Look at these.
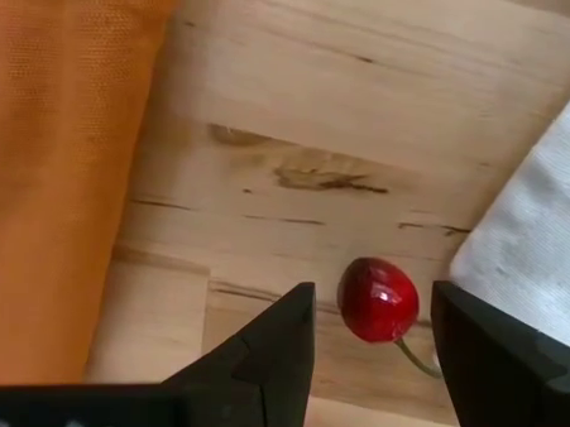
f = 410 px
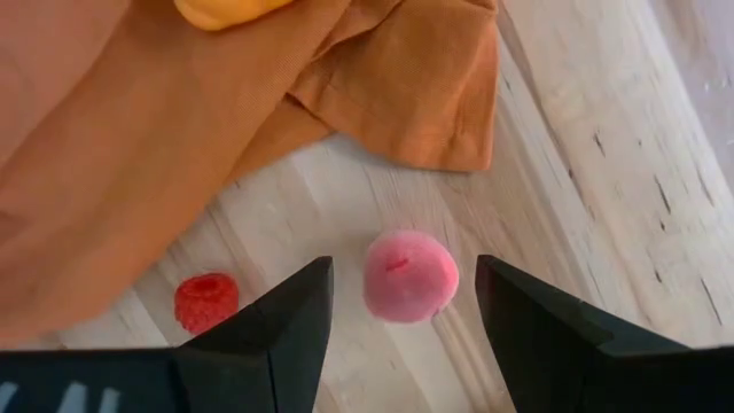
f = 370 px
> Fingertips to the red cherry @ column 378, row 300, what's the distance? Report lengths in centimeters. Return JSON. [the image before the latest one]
{"estimate_cm": 0.4}
